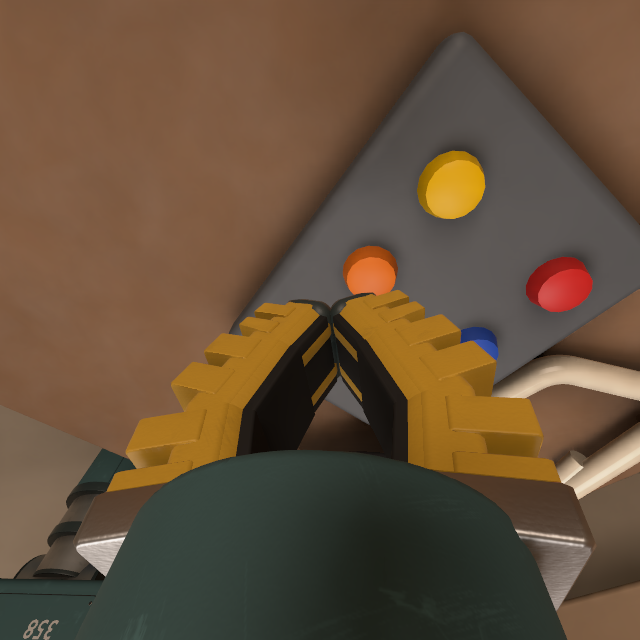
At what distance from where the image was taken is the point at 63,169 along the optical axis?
0.213 metres

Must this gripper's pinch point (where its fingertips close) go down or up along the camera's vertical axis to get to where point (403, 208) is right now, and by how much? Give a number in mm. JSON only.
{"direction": "up", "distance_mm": 70}

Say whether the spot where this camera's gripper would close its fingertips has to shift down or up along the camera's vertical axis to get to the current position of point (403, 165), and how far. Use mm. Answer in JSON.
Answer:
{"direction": "up", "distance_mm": 88}

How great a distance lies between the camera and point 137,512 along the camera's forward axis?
0.058 metres

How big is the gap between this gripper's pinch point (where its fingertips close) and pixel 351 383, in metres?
0.013

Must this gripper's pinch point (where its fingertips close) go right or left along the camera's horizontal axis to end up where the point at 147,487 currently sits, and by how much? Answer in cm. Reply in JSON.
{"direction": "left", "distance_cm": 3.6}

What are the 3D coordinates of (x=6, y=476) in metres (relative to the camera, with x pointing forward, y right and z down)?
(1.021, -0.930, 0.464)

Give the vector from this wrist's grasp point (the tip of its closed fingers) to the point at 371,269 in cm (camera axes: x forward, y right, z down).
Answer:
(7.5, 2.4, -3.9)

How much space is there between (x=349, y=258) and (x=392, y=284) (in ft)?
0.095

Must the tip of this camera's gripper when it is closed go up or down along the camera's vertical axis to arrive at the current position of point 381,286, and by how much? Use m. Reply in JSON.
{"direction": "up", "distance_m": 0.030}

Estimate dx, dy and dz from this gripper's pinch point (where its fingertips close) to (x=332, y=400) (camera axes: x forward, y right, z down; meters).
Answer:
(0.153, 0.005, 0.053)

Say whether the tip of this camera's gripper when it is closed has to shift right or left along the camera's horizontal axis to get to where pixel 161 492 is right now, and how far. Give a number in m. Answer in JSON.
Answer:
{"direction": "left", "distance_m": 0.028}

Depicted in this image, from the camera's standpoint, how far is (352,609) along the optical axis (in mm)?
31

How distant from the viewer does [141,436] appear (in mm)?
74

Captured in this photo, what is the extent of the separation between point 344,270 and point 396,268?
0.030m

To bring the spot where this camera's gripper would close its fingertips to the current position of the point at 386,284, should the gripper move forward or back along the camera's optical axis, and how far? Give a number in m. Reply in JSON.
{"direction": "forward", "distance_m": 0.079}

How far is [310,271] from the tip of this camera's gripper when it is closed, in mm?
101

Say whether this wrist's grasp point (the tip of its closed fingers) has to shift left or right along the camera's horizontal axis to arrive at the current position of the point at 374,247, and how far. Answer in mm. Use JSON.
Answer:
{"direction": "right", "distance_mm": 26}

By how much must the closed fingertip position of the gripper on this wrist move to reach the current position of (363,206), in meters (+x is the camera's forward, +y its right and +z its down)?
(0.068, 0.018, -0.072)

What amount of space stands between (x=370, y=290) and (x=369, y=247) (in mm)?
25
